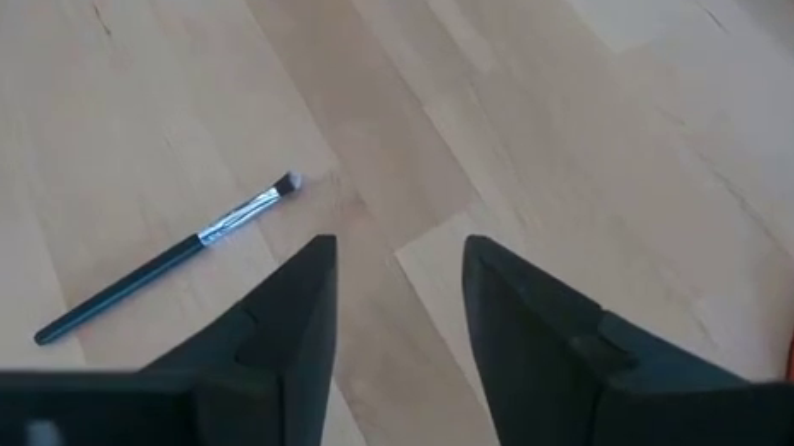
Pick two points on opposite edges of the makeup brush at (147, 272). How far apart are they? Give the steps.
Real size: about 13.9 cm
Opposite edges: (36, 343), (301, 177)
Size in the image = sqrt((301 - 36)^2 + (343 - 177)^2) = 313 px
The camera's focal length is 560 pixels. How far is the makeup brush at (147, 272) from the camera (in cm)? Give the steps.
Distance from the camera = focal length * real size / size in the image = 560 * 13.9 / 313 = 24.9 cm
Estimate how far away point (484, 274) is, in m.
0.092
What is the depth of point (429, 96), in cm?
27.1
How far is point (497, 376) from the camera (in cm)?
8.8
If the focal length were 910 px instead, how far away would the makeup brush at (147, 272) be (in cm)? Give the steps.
Distance from the camera = focal length * real size / size in the image = 910 * 13.9 / 313 = 40.4 cm
